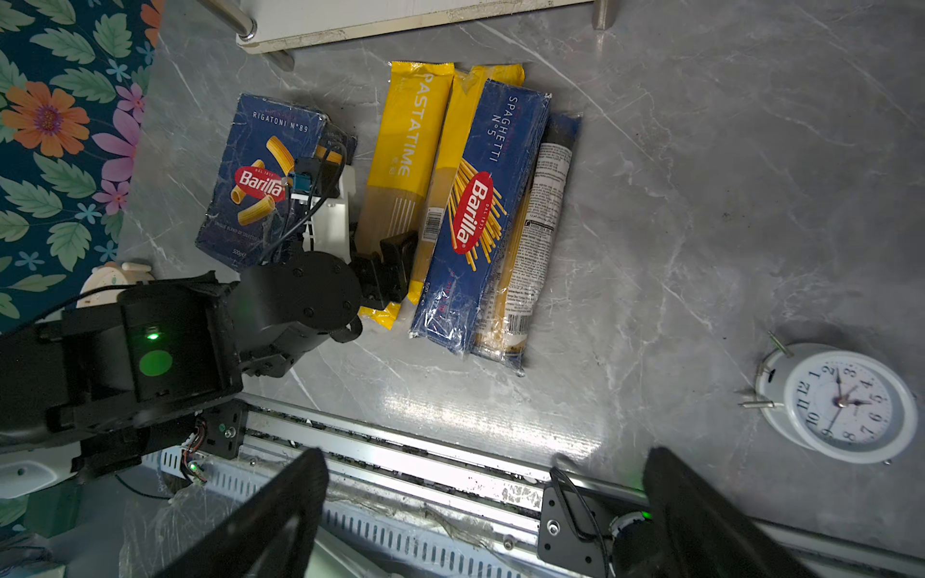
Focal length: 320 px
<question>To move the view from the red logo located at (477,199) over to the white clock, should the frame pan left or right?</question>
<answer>right</answer>
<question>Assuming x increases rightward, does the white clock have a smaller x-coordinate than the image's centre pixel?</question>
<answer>no</answer>
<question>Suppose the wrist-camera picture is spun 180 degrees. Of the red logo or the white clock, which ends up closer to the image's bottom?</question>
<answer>the red logo</answer>
